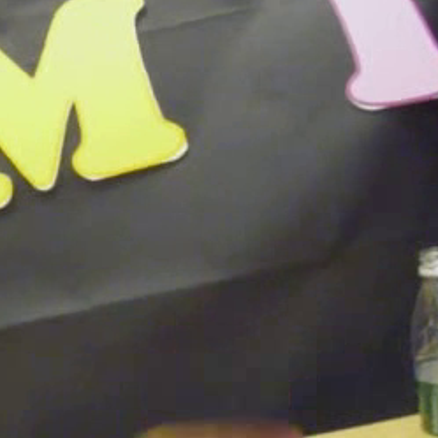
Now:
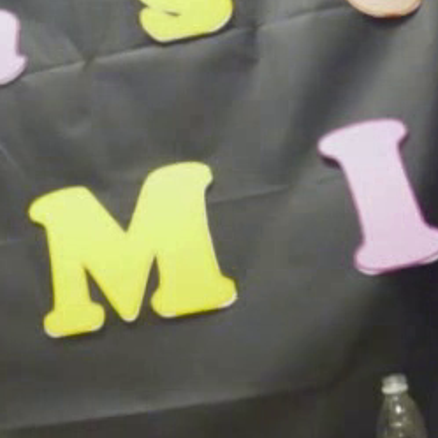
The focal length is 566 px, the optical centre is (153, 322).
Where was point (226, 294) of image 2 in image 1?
[172, 144]
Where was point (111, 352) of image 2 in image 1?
[27, 236]
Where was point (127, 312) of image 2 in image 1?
[41, 179]
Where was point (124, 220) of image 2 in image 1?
[29, 64]
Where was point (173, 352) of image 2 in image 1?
[107, 229]
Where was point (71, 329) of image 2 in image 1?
out of view
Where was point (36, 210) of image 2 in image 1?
out of view
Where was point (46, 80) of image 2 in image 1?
out of view
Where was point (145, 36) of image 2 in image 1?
out of view
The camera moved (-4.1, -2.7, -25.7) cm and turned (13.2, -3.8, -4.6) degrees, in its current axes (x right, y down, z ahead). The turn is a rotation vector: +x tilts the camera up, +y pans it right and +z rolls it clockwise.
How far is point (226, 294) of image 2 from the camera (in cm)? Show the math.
Same point in image 1: (172, 144)
Lens distortion: too large to triangulate
Depth by eye ≈ 98.4 cm
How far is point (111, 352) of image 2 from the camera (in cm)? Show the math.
Same point in image 1: (27, 236)
Lens distortion: too large to triangulate
Depth by eye ≈ 101.0 cm
